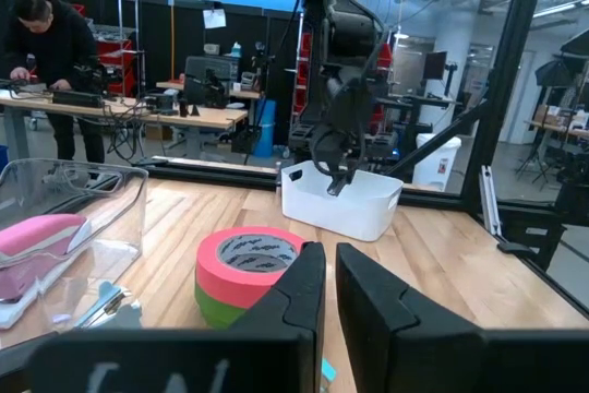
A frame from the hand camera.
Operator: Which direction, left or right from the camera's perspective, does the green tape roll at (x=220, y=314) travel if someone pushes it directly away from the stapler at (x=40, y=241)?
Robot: right
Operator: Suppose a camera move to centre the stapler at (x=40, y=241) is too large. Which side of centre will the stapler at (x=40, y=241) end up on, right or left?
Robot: right
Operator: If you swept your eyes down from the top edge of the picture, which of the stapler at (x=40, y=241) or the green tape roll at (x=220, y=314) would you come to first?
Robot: the stapler
